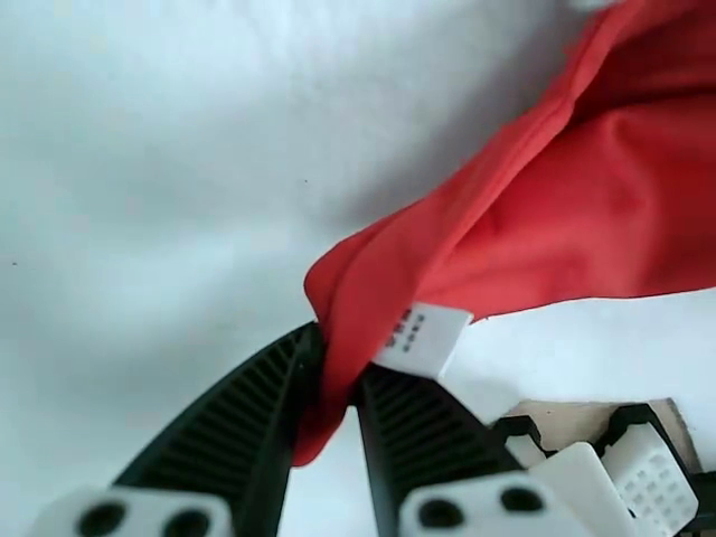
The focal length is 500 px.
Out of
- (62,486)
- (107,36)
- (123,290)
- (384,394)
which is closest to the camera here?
(384,394)

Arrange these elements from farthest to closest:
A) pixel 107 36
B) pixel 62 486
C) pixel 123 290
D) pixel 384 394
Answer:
pixel 62 486, pixel 123 290, pixel 107 36, pixel 384 394

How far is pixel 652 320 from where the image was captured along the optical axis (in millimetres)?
209

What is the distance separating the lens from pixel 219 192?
6.99 inches

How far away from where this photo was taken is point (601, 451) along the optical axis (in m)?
0.242

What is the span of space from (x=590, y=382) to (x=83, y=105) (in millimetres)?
223

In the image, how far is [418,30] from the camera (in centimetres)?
15.7

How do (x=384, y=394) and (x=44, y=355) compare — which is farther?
(x=44, y=355)

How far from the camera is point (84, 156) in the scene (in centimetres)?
17.0

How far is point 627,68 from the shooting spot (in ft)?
0.519

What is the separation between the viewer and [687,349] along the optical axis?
8.53 inches

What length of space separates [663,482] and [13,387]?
288 millimetres

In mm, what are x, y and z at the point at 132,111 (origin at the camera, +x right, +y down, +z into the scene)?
(-73, -51, 164)

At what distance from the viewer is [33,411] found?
0.716ft

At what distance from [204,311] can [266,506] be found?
4.76 inches

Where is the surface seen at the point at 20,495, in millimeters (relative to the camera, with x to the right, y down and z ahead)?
(-161, 109, 241)

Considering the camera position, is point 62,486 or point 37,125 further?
point 62,486

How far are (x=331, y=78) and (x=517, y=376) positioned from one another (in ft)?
0.475

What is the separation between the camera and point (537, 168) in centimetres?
16.6

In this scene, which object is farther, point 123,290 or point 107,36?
point 123,290

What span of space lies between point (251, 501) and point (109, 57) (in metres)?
0.141

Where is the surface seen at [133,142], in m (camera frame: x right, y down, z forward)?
(-0.074, -0.042, 0.168)

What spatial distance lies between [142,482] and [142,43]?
0.131 meters
